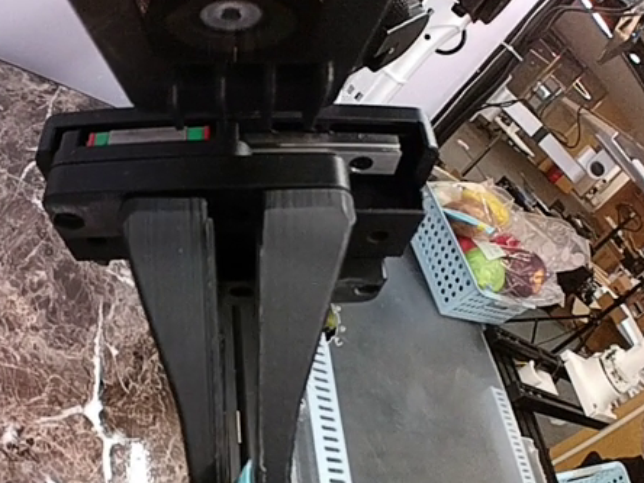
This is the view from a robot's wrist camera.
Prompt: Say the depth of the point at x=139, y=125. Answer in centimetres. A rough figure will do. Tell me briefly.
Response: Seen from the camera, the point at x=139, y=125 lies at a depth of 11 cm.

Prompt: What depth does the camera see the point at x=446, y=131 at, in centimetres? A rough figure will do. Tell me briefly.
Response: From the viewpoint of this photo, the point at x=446, y=131 is 77 cm away.

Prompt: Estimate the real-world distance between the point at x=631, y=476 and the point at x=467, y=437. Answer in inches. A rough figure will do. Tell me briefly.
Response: Straight-line distance, the point at x=631, y=476 to the point at x=467, y=437: 20 in.

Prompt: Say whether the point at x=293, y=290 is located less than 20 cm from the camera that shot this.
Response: yes

